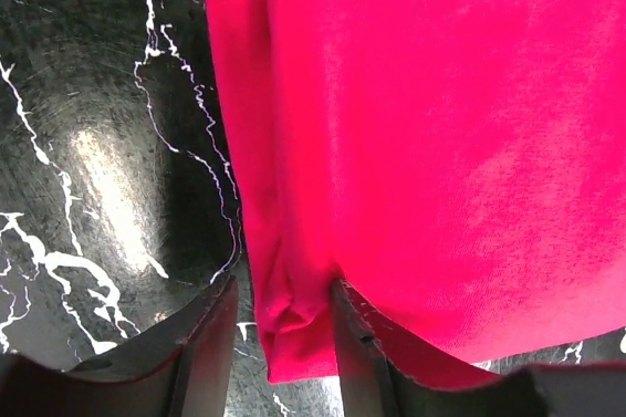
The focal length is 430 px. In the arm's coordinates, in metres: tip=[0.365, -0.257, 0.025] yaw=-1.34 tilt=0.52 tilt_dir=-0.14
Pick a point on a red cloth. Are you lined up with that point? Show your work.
Red cloth: at (434, 124)
Where the gripper would land: (283, 292)
Error right in the image ≈ 0.047 m
Error up in the image ≈ 0.057 m
Image right, in the arm's axes = (cos(yaw), sin(yaw)) = (cos(-1.34), sin(-1.34)) = (0.229, -0.973)
Image up, in the arm's axes = (-sin(yaw), cos(yaw)) = (0.973, 0.229)
Move = error right × image right + error up × image up = 0.047 × (0.229, -0.973) + 0.057 × (0.973, 0.229) = (0.066, -0.033) m
Goal = tip + move = (0.365, -0.257) + (0.066, -0.033) = (0.431, -0.290) m
Length of the move = √(0.066² + (-0.033)²) = 0.074 m
Lined up (within 0.02 m)? 0.074 ≥ 0.02, so no
